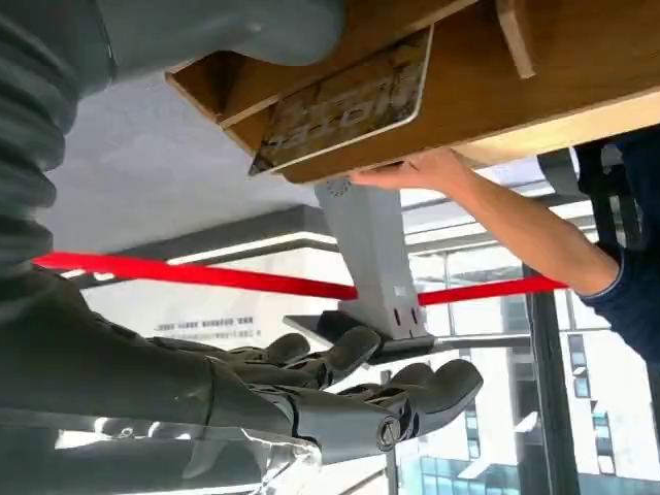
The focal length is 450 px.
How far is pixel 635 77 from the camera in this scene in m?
0.114

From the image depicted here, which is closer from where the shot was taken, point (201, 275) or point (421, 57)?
point (421, 57)

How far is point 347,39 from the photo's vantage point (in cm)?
13.4

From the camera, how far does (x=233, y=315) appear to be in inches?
133.44

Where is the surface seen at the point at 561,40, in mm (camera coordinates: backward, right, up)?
(-126, 67, 60)

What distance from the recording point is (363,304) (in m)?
1.238

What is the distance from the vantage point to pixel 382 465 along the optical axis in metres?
3.260

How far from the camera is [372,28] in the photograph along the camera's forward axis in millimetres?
128

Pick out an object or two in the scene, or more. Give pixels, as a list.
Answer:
- card [342,100]

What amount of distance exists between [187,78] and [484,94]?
0.322 feet

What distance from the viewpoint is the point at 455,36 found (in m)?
0.146

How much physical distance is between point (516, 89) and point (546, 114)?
13mm

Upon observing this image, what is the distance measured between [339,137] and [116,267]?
80.8 cm

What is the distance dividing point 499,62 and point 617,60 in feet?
0.106

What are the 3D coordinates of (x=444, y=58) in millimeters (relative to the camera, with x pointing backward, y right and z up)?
(-147, 38, 63)

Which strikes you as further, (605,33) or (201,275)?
(201,275)

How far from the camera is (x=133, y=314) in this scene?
12.639 ft
